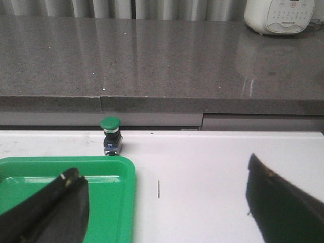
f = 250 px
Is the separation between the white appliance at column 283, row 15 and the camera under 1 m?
yes
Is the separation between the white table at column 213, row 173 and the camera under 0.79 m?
yes
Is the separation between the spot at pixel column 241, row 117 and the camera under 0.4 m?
no
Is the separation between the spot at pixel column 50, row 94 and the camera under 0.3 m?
no
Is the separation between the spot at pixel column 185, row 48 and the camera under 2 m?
yes
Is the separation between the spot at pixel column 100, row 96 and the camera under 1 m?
yes
